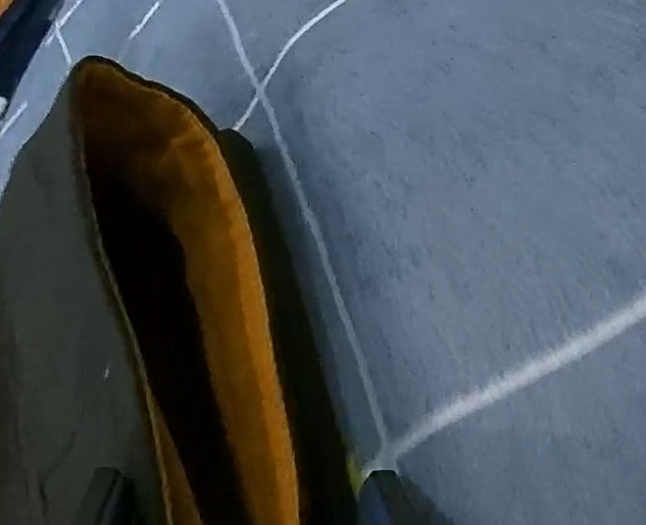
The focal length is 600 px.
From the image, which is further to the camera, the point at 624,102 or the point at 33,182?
the point at 33,182

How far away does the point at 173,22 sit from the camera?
0.260 meters

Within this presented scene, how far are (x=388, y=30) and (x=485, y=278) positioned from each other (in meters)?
0.079

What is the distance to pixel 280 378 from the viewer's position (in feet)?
0.449

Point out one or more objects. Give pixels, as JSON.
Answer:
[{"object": "pants", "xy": [20, 350]}]

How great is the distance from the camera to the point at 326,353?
0.147 meters

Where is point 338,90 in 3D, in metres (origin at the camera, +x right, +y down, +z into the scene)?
(0.005, -0.049, 0.170)

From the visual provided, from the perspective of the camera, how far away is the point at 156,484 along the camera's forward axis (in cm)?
10.7

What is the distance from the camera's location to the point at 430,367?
0.417ft

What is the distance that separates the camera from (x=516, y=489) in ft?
0.347

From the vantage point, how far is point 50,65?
383 millimetres

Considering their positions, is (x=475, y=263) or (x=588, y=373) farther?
(x=475, y=263)

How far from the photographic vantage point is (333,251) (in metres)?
0.155

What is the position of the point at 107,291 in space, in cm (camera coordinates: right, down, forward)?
(-4.8, 0.6, 12.9)

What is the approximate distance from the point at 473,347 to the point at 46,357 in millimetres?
110

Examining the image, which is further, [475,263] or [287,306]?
[287,306]

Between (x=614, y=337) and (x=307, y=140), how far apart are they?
0.103 meters
